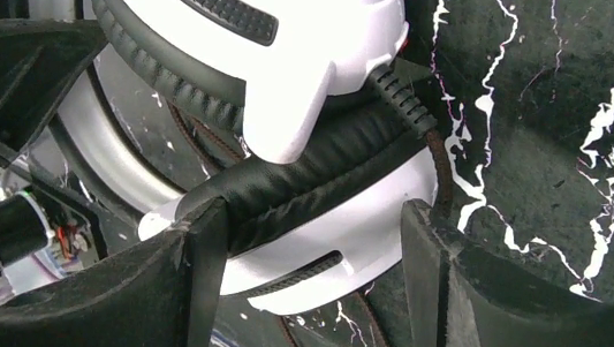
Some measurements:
Operator: I need the depth offset of the surface at (29, 93) relative to the surface at (321, 148), please. I need it in centimeters. Return JSON.
Robot: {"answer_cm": 10.2}
Operator: Is the surface at (308, 283) or the surface at (565, 236) the nearer one? Return JSON.
Robot: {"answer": "surface at (308, 283)"}
Operator: Work out whether the surface at (582, 203) or the surface at (242, 112) is the more distant one. Return JSON.
Robot: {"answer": "surface at (582, 203)"}
Operator: Calculate the distance from the surface at (308, 283) to the surface at (321, 148). I need it in centimeters. Return JSON.
Robot: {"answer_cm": 4.3}
